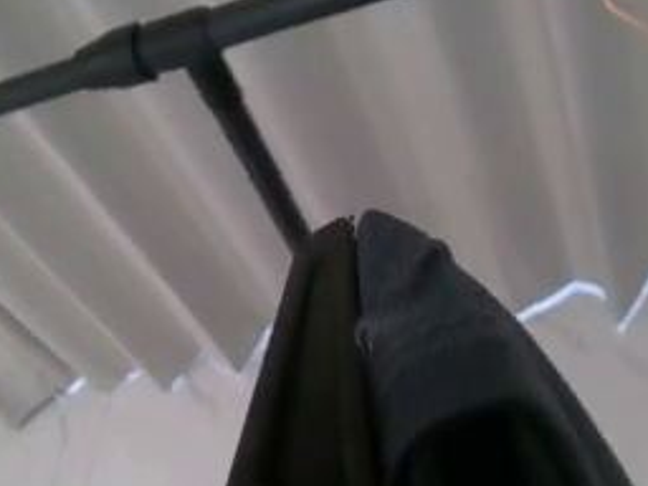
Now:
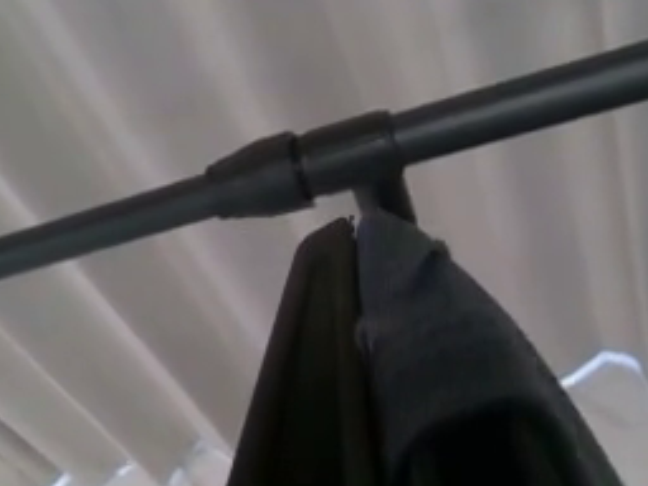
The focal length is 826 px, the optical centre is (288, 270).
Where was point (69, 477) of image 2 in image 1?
[84, 380]
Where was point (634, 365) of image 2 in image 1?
[601, 295]
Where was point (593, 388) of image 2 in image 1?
[561, 315]
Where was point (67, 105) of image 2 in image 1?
[67, 32]
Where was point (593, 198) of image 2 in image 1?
[551, 132]
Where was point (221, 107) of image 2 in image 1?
hidden
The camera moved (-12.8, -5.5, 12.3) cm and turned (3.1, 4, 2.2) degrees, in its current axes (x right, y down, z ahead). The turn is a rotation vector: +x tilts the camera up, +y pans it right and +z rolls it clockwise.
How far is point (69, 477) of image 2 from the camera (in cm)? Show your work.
In image 1: (84, 380)
Lens distortion: small
Corrected for the turn = (84, 380) rotated by (-3.1, -4, -2.2) degrees = (25, 438)
Shift in x = 25 - 69 = -44 px
Pixels from centre = 25 - 288 = -263 px
Depth = (focal length * move right - pixels from centre * move ahead) / shift = (826 * (-12.8) - (-263) * 12.3) / (-44) = (-10572.8 - (-3234.9)) / (-44) = -7337.9 / (-44) = 166.8 cm
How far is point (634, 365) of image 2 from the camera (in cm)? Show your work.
In image 1: (601, 295)
Lens distortion: small
Corrected for the turn = (601, 295) rotated by (-3.1, -4, -2.2) degrees = (539, 328)
Shift in x = 539 - 634 = -95 px
Pixels from centre = 539 - 288 = 251 px
Depth = (focal length * move right - pixels from centre * move ahead) / shift = (826 * (-12.8) - 251 * 12.3) / (-95) = (-10572.8 - 3087.3) / (-95) = -13660.1 / (-95) = 143.8 cm
